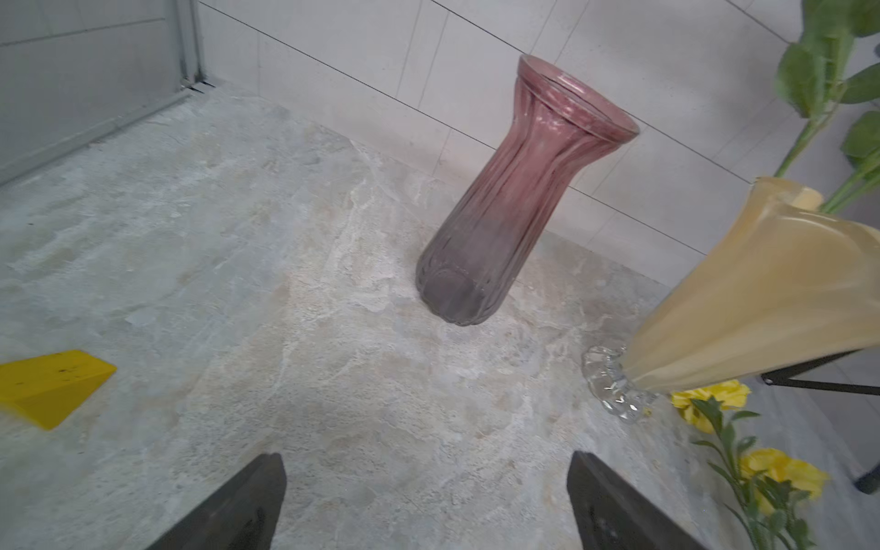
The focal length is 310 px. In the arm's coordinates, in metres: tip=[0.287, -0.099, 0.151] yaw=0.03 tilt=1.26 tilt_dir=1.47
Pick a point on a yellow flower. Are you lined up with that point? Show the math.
Yellow flower: at (731, 392)
Going straight down, the gripper lands at: (343, 531)
Gap right in the image ≈ 0.418 m
Gap up in the image ≈ 0.135 m
Image right, in the arm's axes = (cos(yaw), sin(yaw)) = (cos(0.03), sin(0.03)) = (1.000, 0.030)
Image up, in the arm's axes = (-sin(yaw), cos(yaw)) = (-0.030, 1.000)
Move = gap right · image right + gap up · image up = 0.418 · (1.000, 0.030) + 0.135 · (-0.030, 1.000) = (0.414, 0.148) m
New position = tip + move = (0.287, -0.099) + (0.414, 0.148) = (0.701, 0.049) m
Length of the move = √(0.414² + 0.148²) = 0.440 m
Lined up (within 0.02 m)? 0.440 ≥ 0.02, so no
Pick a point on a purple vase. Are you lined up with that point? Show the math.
Purple vase: at (569, 127)
Going straight down, the gripper lands at: (343, 531)
Gap right in the image ≈ 0.073 m
Gap up in the image ≈ 0.174 m
Image right, in the arm's axes = (cos(yaw), sin(yaw)) = (cos(0.03), sin(0.03)) = (1.000, 0.030)
Image up, in the arm's axes = (-sin(yaw), cos(yaw)) = (-0.030, 1.000)
Move = gap right · image right + gap up · image up = 0.073 · (1.000, 0.030) + 0.174 · (-0.030, 1.000) = (0.068, 0.176) m
New position = tip + move = (0.287, -0.099) + (0.068, 0.176) = (0.355, 0.077) m
Length of the move = √(0.068² + 0.176²) = 0.189 m
Lined up (within 0.02 m)? 0.189 ≥ 0.02, so no
